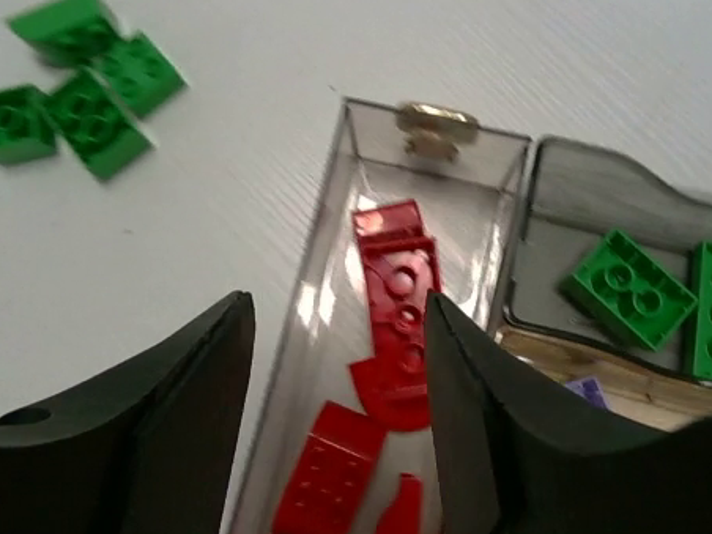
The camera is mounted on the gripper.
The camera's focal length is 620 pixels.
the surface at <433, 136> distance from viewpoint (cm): 27.0
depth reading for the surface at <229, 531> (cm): 28.7
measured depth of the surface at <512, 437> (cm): 6.9
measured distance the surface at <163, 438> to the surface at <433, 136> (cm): 21.2
